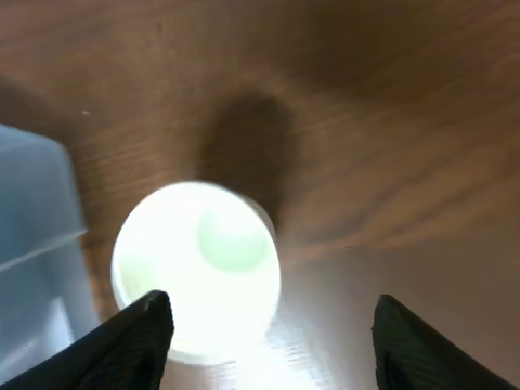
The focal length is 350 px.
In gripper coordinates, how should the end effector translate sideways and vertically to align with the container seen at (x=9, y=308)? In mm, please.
Move 142 mm to the left and 65 mm down.
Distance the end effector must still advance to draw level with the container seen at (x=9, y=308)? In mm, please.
Approx. 75 mm.
